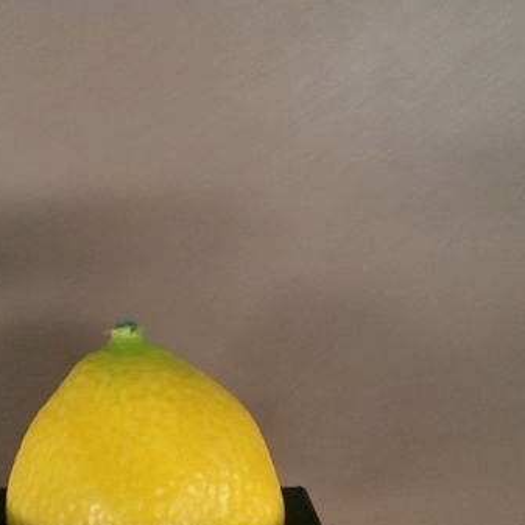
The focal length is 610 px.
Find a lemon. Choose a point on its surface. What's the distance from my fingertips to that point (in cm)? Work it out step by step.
Where the fingertips would meet: pixel (152, 508), depth: about 16.4 cm
Lemon: pixel (145, 511), depth: about 11.3 cm
Forward = object depth - fingertip depth = 11.3 - 16.4 = -5.1 cm
Right of the fingertips: about 0.2 cm
Down from the fingertips: about -1.8 cm
Total distance = sqrt(forward^2 + right^2 + down^2) = sqrt((-5.1)^2 + 0.2^2 + (-1.8)^2) = 5.4 cm
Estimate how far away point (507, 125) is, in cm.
20.7
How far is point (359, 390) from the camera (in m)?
0.228
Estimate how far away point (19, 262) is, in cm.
21.8
